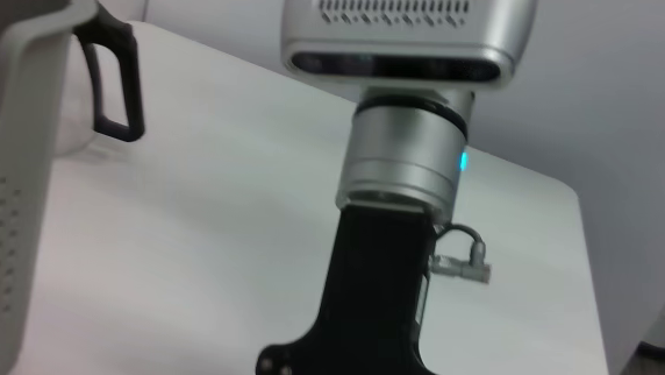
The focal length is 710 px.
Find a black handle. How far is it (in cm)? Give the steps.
Location: (104, 30)
Edges: (98, 2), (126, 141)
Span in the image = √((126 - 98)² + (141 - 2)²) = 142 px
Physical span ≈ 10.7 cm
Distance = focal length × physical span / span in the image = 710 × 10.7 / 142 = 53.5 cm
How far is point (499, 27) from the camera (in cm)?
24.4
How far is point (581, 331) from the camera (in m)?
0.565
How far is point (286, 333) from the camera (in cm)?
45.3
